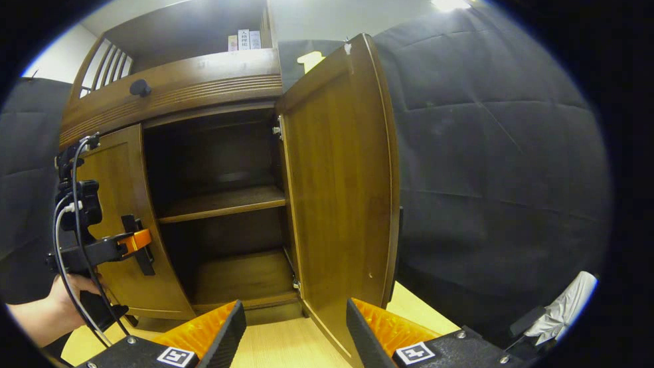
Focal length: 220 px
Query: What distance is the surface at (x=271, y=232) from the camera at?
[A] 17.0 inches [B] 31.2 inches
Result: B
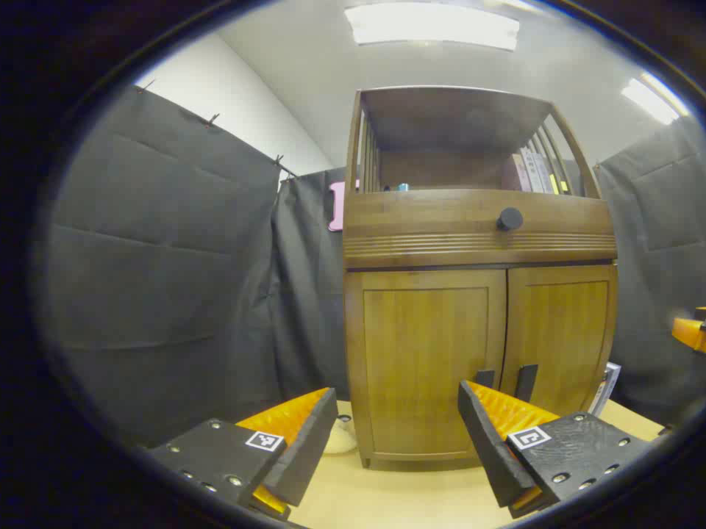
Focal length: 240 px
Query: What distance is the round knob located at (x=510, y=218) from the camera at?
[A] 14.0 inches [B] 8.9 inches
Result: A
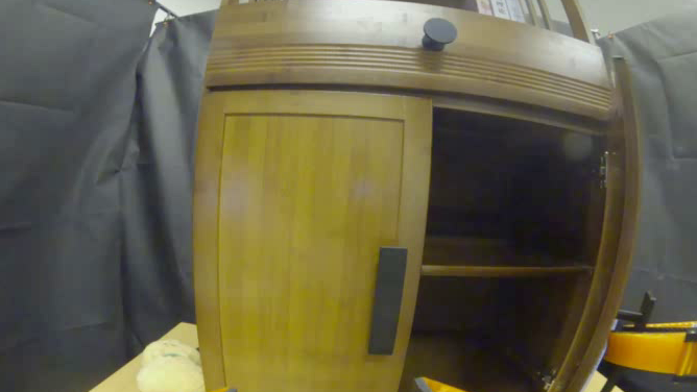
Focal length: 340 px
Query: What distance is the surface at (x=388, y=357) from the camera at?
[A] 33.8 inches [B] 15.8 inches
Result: B
